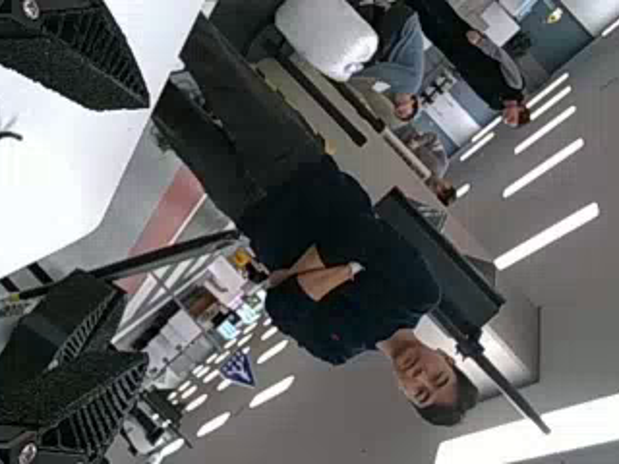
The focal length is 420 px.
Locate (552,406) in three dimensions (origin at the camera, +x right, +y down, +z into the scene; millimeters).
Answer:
(1366, 987, 2359)

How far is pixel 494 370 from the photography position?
183.7 centimetres

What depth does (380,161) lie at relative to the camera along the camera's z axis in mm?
2877

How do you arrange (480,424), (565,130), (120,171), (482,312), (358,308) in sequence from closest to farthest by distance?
(120,171) → (358,308) → (482,312) → (480,424) → (565,130)

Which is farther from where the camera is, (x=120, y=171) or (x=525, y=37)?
(x=525, y=37)

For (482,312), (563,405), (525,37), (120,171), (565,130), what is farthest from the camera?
(525,37)

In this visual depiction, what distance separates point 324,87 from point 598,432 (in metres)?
2.465

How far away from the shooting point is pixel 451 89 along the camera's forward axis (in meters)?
10.995

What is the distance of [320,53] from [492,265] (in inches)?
57.11

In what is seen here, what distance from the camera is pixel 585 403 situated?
86.35 inches

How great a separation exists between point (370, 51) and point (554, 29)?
34.580 ft

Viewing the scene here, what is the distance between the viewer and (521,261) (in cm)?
415.9

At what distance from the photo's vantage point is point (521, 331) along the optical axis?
9.320 feet

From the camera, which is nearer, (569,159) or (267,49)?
(267,49)

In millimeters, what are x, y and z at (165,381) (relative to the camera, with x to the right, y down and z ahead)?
(-3232, 3364, 9358)

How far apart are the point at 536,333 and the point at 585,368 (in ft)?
1.821

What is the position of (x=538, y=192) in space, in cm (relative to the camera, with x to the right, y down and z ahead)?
(294.8, -51.3, 539.6)

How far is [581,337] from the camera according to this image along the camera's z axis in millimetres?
2647

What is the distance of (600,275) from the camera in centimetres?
301.6

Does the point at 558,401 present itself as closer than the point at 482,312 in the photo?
No

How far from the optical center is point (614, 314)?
2.595 m

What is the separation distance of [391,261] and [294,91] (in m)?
1.902

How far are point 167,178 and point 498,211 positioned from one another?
465.2 cm
